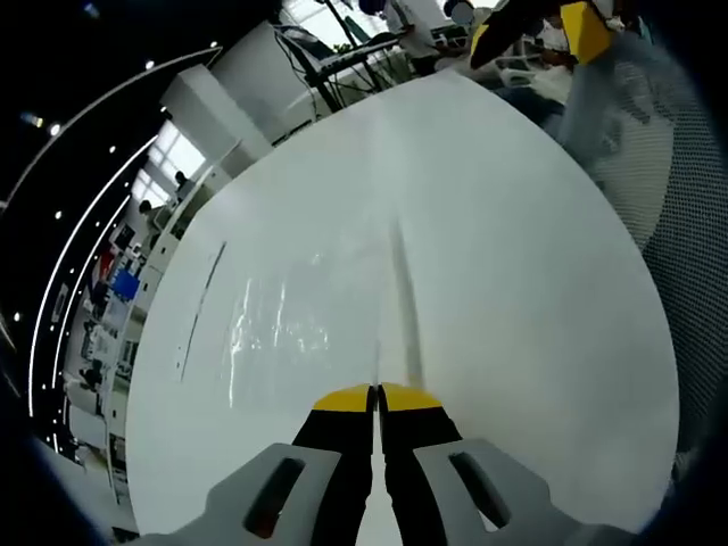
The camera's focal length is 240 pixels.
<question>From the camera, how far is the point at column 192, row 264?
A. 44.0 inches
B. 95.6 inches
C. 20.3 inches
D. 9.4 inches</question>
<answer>C</answer>
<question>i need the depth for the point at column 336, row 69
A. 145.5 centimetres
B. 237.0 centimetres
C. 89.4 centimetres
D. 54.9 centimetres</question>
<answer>D</answer>
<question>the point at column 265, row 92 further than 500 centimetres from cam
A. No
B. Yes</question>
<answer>A</answer>
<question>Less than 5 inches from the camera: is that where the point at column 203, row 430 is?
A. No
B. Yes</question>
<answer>A</answer>
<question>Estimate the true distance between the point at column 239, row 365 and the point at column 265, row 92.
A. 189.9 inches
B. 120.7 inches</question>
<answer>A</answer>
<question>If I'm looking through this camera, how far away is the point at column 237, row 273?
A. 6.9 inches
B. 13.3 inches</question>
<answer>B</answer>
